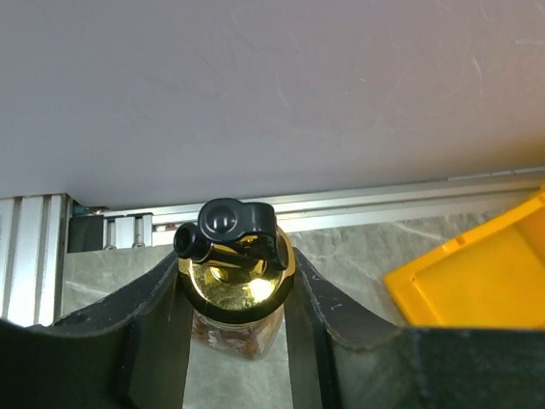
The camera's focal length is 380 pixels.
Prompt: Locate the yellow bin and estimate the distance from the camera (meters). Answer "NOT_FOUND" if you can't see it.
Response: (491, 264), 0.39 meters

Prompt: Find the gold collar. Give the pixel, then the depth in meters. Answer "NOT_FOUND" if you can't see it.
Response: (240, 282), 0.12 meters

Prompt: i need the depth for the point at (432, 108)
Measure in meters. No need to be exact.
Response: 0.30

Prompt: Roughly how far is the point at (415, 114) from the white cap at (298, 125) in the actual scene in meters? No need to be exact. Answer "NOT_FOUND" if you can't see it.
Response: NOT_FOUND

